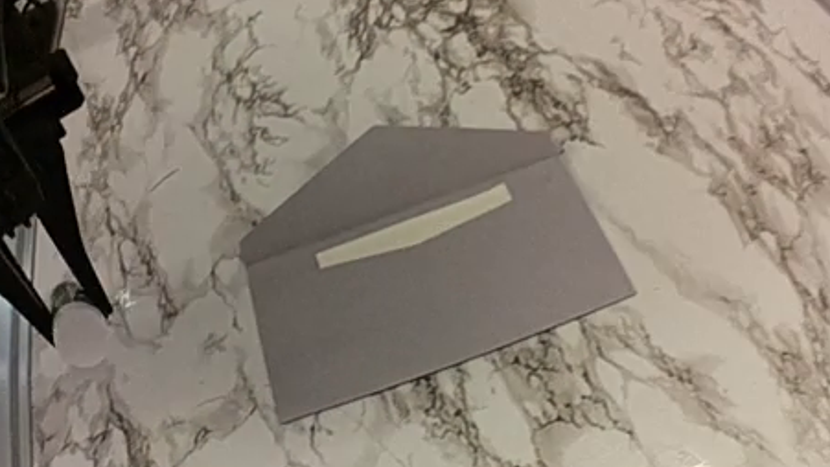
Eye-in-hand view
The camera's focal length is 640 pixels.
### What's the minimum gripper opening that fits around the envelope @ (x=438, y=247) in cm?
21.9 cm

